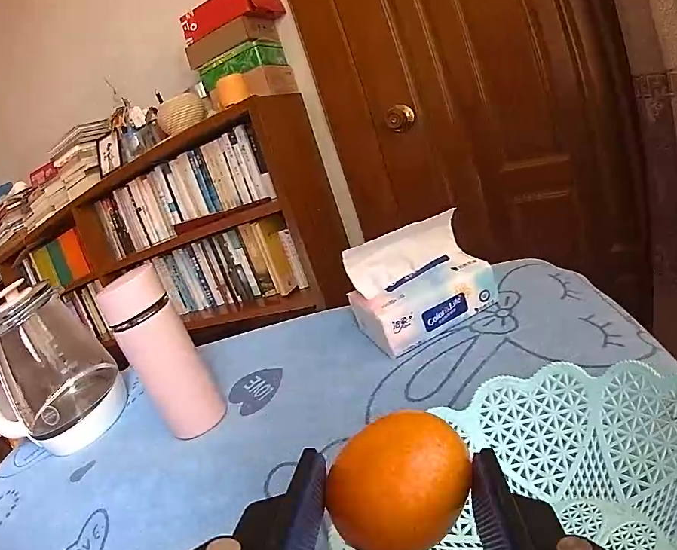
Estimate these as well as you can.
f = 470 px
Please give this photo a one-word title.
Grasp

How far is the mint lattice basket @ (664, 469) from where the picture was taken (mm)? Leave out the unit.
183

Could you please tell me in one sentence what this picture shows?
A gripper holds an orange fruit beside a mint-green lattice basket on a blue-covered table, with a pink bottle, a glass kettle, a tissue pack, a bookshelf and a wooden door also in view.

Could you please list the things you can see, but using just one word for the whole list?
Household

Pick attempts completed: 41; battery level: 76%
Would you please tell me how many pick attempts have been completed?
41 pick attempts

